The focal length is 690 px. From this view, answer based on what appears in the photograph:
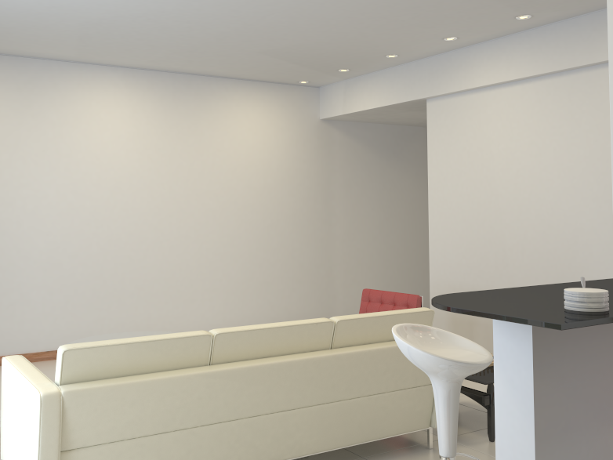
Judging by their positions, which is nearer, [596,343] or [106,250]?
[596,343]

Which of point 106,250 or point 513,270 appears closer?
point 513,270

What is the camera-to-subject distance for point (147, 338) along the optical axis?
349cm

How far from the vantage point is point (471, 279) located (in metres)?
7.14

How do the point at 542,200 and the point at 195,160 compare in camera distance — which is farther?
the point at 195,160

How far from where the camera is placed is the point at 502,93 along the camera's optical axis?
6.72 m

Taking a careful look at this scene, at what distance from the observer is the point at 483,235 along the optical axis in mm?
6983

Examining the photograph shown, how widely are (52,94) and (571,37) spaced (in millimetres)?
5146

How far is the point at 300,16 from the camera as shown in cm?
575

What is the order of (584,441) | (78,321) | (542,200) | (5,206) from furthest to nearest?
(78,321) → (5,206) → (542,200) → (584,441)

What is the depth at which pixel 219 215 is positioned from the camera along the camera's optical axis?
8.35 metres

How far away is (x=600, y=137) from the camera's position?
588cm

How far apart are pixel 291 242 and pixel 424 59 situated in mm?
2888

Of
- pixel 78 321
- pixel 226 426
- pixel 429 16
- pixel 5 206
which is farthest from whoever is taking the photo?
pixel 78 321

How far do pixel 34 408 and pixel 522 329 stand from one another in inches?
86.3

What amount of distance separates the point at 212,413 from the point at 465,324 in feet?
13.6

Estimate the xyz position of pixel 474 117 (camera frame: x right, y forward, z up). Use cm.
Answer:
(169, 702, 113)

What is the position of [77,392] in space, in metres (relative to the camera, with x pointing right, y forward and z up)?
(-1.06, 3.22, -0.75)

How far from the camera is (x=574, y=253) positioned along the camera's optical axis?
614cm

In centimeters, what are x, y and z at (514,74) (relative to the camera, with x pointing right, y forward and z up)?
(194, 648, 146)

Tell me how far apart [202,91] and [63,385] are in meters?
5.48

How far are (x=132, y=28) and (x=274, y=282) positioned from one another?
3876mm

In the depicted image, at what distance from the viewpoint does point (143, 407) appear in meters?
3.42
